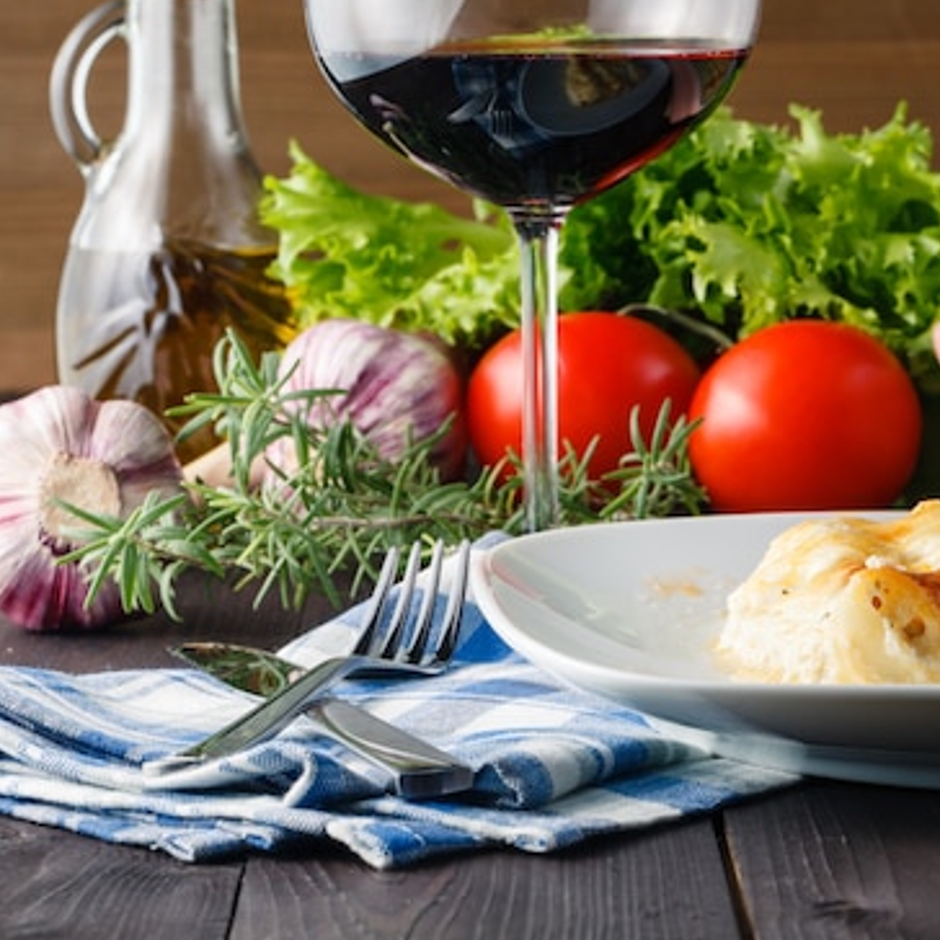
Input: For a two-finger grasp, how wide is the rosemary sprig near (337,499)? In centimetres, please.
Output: 6 centimetres
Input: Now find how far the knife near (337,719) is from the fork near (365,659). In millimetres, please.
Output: 33 millimetres
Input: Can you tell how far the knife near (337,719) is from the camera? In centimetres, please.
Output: 76 centimetres
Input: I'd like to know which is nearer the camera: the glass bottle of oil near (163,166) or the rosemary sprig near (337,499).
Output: the rosemary sprig
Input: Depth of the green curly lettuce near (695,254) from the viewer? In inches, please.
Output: 43 inches
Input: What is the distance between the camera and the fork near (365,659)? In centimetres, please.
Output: 79 centimetres
